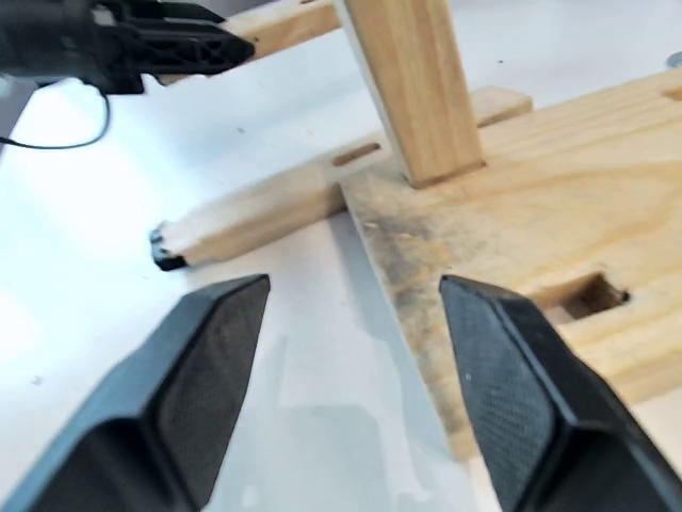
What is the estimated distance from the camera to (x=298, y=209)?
184 mm

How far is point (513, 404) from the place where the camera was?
0.203 ft

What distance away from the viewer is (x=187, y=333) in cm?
6.3

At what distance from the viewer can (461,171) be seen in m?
0.161

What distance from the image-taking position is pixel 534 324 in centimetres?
6.5

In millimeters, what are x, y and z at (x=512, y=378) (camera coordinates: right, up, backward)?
(31, -20, -62)

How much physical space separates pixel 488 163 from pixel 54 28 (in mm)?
233

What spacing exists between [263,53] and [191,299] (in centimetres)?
22.5

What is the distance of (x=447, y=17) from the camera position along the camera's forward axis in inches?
5.30

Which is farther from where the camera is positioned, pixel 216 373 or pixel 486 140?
pixel 486 140

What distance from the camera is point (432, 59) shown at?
0.140 meters

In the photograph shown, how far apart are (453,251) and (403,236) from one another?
2.3 cm

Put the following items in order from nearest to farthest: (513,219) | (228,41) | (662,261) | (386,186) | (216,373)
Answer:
(216,373)
(662,261)
(513,219)
(386,186)
(228,41)

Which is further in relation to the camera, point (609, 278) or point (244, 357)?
point (609, 278)

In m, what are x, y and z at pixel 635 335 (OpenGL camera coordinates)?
(0.084, -0.019, -0.094)

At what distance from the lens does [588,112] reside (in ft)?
0.549

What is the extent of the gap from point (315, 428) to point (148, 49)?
22.5 cm

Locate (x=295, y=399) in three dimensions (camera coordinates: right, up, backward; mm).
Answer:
(-20, -50, -127)

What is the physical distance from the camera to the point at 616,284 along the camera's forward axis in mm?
106

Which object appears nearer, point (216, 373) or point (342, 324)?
point (216, 373)

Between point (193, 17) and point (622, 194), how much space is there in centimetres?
29.6

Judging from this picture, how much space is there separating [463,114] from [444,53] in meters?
0.026

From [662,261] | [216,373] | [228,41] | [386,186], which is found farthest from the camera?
[228,41]
